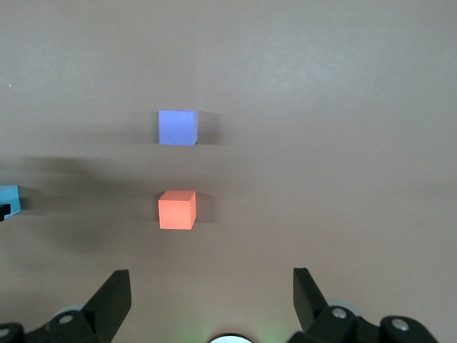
To get closer to the purple block near (177, 128), which way should the gripper slide sideways in the camera's view, left or right? -> left
Reading the picture as a north-up map, is the purple block near (177, 128) further south than the orange block near (177, 209)? -> no
